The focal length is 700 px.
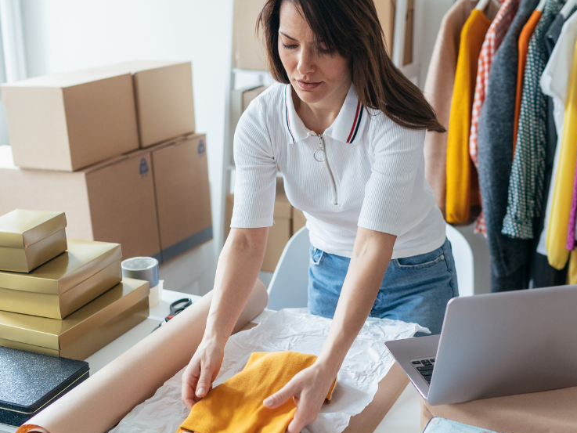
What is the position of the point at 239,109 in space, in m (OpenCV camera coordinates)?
(-0.18, -0.39, 2.53)

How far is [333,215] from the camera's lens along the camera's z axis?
4.21ft

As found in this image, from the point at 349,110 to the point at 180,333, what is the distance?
1.50 ft

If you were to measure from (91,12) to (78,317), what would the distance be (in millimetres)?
2212

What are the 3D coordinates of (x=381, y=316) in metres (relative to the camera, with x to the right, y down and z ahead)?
(0.18, 0.19, 1.36)

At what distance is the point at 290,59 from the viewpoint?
1.07 meters

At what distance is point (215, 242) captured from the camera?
2.81m

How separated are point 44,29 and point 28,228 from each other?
2.27 metres

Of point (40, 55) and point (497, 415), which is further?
point (40, 55)

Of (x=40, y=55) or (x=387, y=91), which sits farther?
(x=40, y=55)

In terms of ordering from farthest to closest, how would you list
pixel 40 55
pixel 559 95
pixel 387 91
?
1. pixel 40 55
2. pixel 559 95
3. pixel 387 91

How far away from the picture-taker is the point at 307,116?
1221mm

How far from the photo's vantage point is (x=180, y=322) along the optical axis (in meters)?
1.16

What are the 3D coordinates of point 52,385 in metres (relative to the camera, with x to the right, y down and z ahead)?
(-0.37, 0.26, 1.08)

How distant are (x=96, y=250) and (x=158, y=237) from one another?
39.9 inches

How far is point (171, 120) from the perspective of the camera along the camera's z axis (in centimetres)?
236

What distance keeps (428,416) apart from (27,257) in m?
0.75

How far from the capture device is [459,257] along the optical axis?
1.60 metres

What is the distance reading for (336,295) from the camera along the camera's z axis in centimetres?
141

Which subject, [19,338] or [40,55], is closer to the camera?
[19,338]

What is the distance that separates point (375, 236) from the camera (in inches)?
43.2

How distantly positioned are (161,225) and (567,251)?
1.29 meters

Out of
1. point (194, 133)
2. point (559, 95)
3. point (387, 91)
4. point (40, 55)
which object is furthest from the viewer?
point (40, 55)
